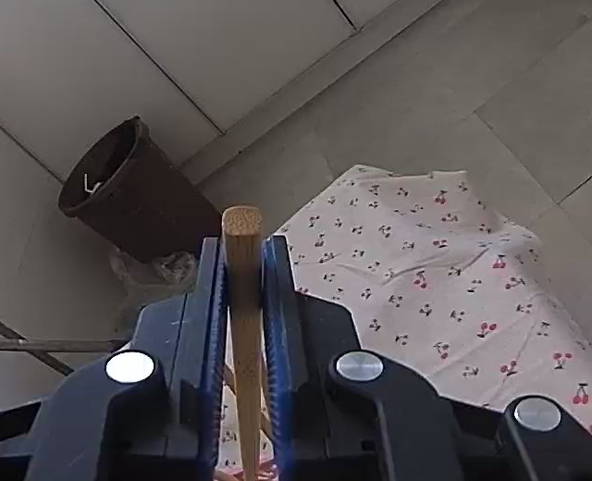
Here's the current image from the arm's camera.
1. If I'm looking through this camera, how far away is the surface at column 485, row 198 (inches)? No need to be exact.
Approx. 34 in.
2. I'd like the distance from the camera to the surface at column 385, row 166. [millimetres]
Approx. 1074 mm.
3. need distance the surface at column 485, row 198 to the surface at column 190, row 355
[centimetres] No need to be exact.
Approx. 86 cm.
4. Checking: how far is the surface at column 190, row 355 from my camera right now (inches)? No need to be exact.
Approx. 3 in.
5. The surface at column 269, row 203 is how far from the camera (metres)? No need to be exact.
Approx. 1.24 m.
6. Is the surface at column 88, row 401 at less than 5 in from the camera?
Yes.
